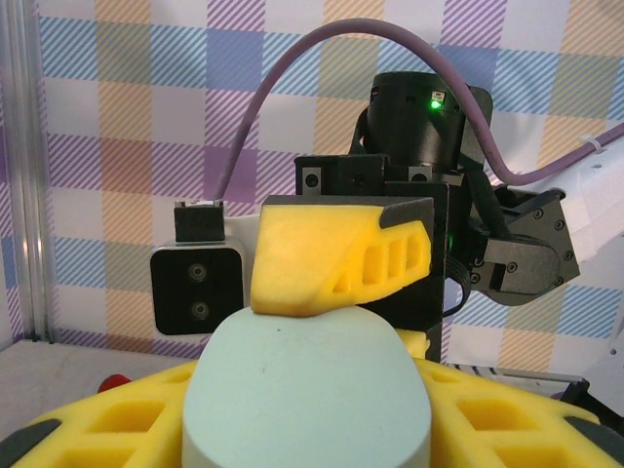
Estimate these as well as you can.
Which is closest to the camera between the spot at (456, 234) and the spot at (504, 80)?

the spot at (456, 234)

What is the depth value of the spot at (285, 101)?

60cm

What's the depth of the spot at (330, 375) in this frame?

6cm

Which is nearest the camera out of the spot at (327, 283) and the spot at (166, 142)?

the spot at (327, 283)

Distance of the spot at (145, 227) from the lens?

66cm

